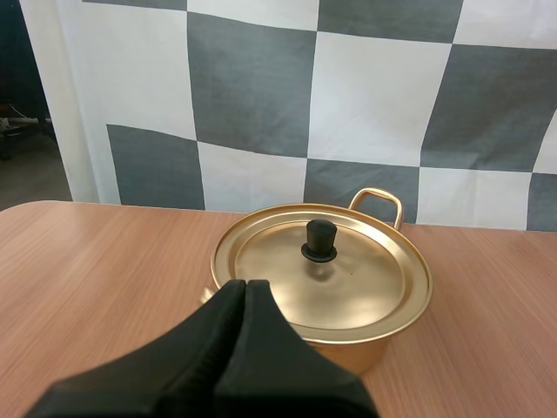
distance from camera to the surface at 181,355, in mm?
The surface at 181,355 sits about 66mm away.
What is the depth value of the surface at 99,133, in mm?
Roughly 510mm.
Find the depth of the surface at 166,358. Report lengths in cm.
It's roughly 6.4cm from the lens.
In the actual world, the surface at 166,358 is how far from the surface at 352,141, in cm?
Looks like 41.6cm.
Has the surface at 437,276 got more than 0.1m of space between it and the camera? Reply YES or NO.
YES
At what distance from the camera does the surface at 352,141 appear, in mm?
It's 447mm away.
